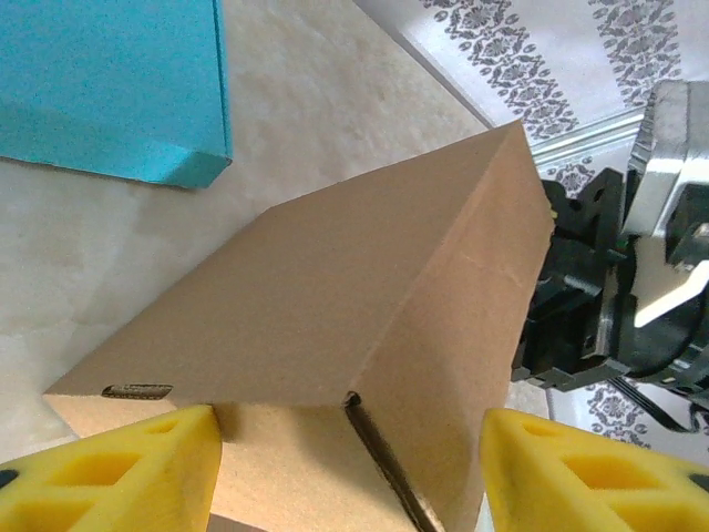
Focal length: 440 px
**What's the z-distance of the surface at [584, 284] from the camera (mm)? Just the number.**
177

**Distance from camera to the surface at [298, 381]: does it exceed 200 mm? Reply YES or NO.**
NO

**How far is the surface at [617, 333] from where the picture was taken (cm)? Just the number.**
17

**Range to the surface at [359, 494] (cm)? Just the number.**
9

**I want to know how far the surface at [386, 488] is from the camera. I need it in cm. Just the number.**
8

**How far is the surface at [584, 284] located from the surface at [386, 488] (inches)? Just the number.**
5

